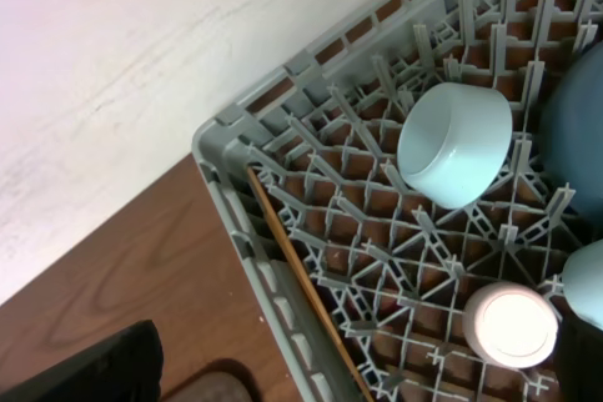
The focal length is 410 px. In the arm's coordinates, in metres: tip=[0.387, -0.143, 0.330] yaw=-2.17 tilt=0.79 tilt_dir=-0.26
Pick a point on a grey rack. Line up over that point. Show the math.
Grey rack: pixel (400, 255)
Where the gripper would land: (458, 340)
Error right in the picture: about -0.053 m
Error up in the picture: about 0.085 m
Picture right, in the arm's axes = (cos(yaw), sin(yaw)) = (cos(-2.17), sin(-2.17)) = (-0.564, -0.826)
Picture up, in the arm's axes = (-sin(yaw), cos(yaw)) = (0.826, -0.564)
Move = error right * picture right + error up * picture up = -0.053 * (-0.564, -0.826) + 0.085 * (0.826, -0.564) = (0.100, -0.004) m
New position = tip + move = (0.387, -0.143) + (0.100, -0.004) = (0.487, -0.147) m
Length of the move = sqrt(0.100^2 + (-0.004)^2) = 0.100 m
Lined up to begin with (within 0.02 m)? 0.100 >= 0.02, so no
